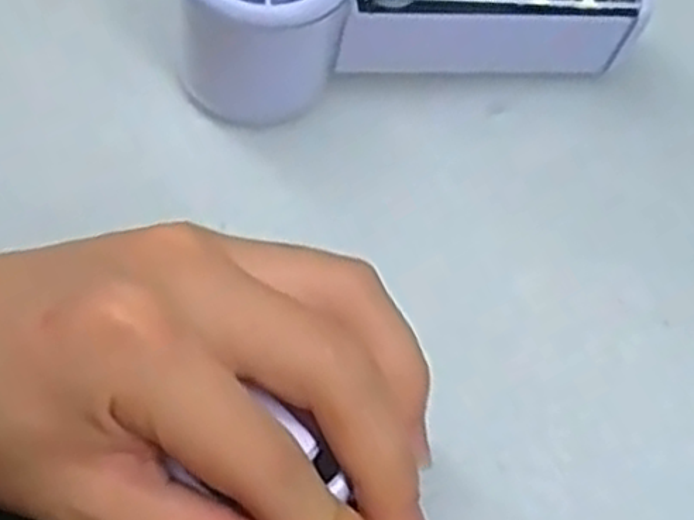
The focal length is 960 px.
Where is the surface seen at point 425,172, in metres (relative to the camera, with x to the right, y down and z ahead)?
(0.026, -0.029, 0.334)

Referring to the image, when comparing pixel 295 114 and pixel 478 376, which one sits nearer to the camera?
pixel 478 376

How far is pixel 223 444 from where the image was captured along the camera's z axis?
20.4 centimetres

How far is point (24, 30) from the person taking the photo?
0.797 m

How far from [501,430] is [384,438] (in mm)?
86

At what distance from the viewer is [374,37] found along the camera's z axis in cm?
32.5

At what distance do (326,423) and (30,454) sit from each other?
2.67 inches

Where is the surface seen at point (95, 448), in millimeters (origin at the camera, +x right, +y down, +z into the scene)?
(-57, 42, 208)

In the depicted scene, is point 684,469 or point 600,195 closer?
point 684,469

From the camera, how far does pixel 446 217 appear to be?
32.8cm

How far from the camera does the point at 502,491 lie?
288mm

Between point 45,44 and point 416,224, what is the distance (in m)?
0.580

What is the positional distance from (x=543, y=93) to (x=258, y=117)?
0.333 ft

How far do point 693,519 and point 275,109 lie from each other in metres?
0.190

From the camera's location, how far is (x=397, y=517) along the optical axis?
0.740 feet

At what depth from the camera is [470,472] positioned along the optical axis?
0.288 metres

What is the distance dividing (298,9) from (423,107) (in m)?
0.070

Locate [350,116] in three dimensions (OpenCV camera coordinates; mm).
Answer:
(1, -49, 342)

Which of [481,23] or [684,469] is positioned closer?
[684,469]

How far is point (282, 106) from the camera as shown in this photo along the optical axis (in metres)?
0.340

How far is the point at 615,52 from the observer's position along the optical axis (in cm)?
34.4
